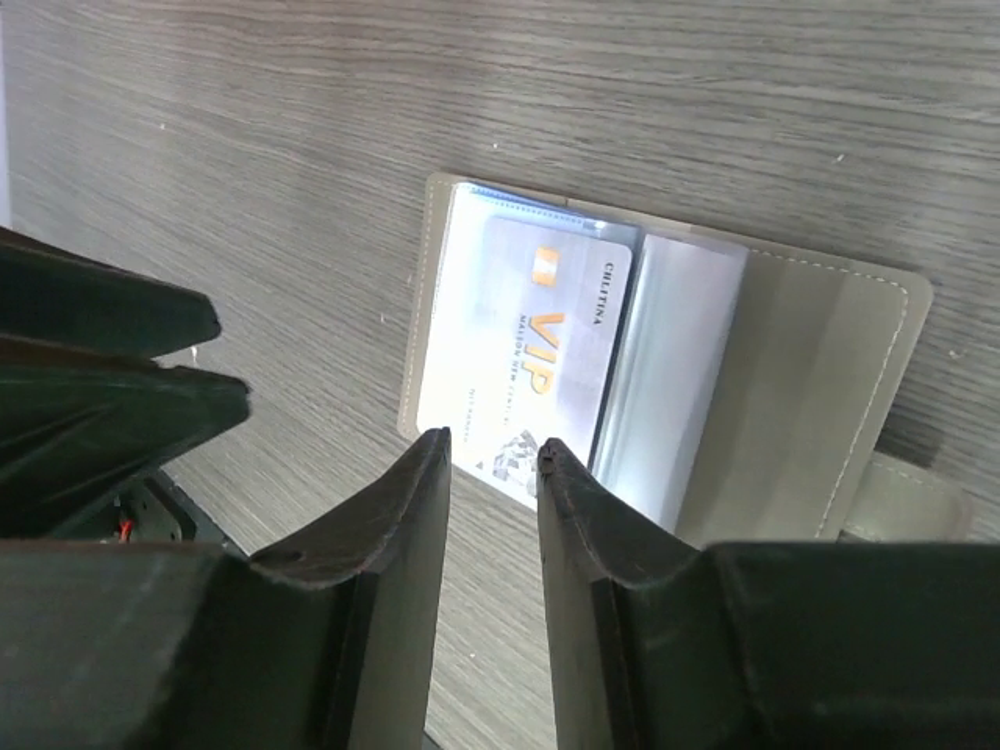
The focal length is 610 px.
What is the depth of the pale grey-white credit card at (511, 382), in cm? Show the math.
True span ≈ 8.8 cm
Endpoints: (490, 482), (546, 229)
Span in pixels = √((546 - 490)² + (482 - 229)²) = 259 px
Depth = focal length × true span / span in pixels = 610 × 8.8 / 259 = 20.7 cm
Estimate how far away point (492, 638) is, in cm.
24.1
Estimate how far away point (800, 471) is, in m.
0.162
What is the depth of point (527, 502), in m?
0.203
